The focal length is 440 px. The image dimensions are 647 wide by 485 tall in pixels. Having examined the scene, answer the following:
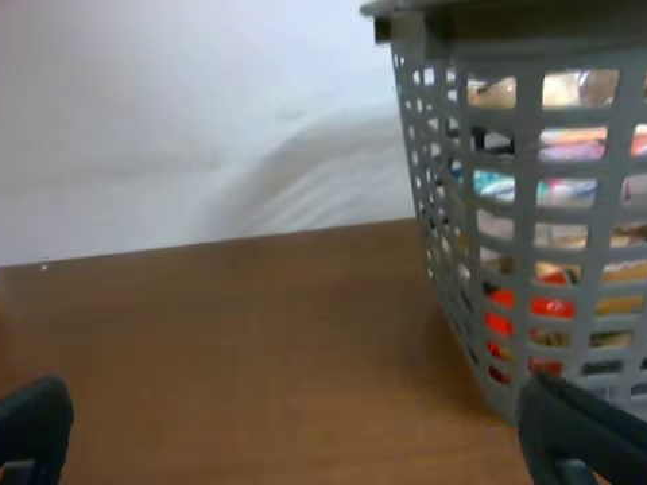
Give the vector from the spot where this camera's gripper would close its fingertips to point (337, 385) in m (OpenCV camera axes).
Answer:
(0.016, 0.085, 0.267)

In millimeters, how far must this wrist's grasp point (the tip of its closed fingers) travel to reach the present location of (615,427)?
56

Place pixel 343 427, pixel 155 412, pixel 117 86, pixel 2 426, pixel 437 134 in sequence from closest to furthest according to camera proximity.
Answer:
pixel 2 426, pixel 437 134, pixel 343 427, pixel 155 412, pixel 117 86

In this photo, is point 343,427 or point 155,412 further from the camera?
point 155,412

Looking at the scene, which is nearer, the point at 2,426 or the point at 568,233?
the point at 2,426

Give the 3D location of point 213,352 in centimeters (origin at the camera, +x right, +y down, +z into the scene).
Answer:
(-10.7, 10.7, 42.0)

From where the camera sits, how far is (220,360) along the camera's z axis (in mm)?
409

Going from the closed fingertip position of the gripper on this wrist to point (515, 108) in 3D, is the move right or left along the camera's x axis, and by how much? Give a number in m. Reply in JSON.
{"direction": "right", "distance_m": 0.086}

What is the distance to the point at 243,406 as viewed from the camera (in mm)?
354

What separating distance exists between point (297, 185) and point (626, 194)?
1.465 feet

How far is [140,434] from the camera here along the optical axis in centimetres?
34.1

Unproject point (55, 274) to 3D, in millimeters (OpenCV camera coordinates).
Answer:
(-387, 46, 617)

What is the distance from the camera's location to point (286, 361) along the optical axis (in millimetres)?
396

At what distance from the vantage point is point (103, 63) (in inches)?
21.07

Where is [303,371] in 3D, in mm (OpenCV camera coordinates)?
(-17, 113, 383)

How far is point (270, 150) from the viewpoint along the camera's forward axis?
58.6 centimetres

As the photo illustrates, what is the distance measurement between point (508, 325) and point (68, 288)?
54.5 cm

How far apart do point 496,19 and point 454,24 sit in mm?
19

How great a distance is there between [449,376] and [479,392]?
0.085 ft

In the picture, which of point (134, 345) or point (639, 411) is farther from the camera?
point (134, 345)

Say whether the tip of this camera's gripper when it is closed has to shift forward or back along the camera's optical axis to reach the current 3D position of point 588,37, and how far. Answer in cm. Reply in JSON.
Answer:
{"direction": "forward", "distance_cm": 7.0}

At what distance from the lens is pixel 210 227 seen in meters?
0.64

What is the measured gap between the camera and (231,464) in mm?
308

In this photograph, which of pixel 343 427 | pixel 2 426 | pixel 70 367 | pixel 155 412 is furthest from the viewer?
pixel 70 367

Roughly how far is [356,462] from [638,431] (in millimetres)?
263

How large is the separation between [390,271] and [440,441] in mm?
232

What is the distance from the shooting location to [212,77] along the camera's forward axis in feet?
1.79
